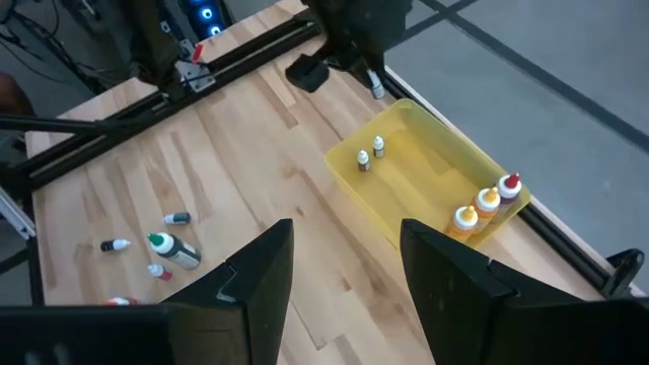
Counting pixel columns from the left edge, does the white cap seen at 363,157 sit in a lower-numbered column than the small bottle seen at 169,247?
no

Once the picture is given a quarter turn to the left, is the small bottle seen at 169,247 positioned lower or higher than the white cap seen at 363,157?
lower

